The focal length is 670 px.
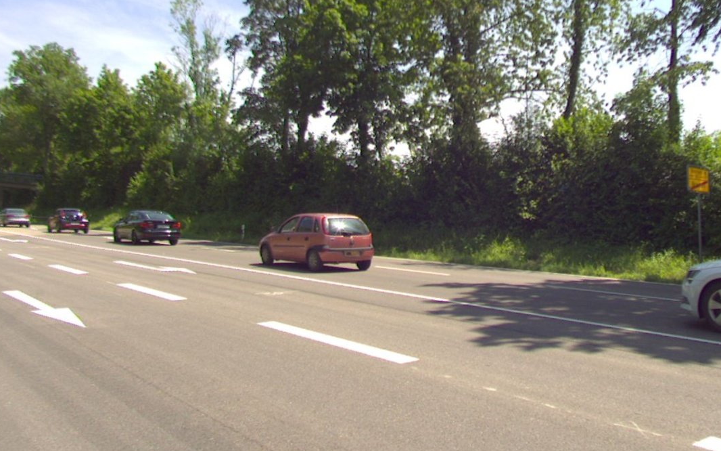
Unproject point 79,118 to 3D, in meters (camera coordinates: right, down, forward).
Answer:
(-29.09, -10.93, 73.77)

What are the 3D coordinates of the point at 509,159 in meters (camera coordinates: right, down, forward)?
(5.99, -2.56, 26.52)

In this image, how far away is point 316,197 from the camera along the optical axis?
39.1 metres

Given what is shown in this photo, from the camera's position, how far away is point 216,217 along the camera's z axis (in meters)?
45.9

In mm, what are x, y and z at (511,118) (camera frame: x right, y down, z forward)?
(6482, -4453, 28287)

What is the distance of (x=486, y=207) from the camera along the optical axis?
27448 mm

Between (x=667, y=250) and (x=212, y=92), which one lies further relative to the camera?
(x=212, y=92)

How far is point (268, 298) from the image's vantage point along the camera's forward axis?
11780 mm

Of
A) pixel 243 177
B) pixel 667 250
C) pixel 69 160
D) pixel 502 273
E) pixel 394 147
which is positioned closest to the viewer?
pixel 502 273

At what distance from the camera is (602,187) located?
2313 cm

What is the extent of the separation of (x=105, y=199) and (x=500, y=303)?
6488 centimetres

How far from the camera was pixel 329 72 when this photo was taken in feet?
112

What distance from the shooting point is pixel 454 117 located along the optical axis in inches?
1238

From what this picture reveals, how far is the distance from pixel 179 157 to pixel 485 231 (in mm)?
38922

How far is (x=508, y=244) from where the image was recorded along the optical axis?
25.1m

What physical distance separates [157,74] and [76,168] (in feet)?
58.5

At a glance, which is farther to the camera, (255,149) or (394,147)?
(255,149)

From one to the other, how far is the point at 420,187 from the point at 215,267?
537 inches

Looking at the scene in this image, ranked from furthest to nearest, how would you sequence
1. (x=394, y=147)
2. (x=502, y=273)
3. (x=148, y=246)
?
(x=394, y=147) → (x=148, y=246) → (x=502, y=273)

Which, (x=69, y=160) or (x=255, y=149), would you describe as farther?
(x=69, y=160)

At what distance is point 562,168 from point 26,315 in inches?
765

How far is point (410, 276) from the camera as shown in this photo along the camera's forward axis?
53.4ft

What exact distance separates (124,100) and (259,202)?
99.7 feet
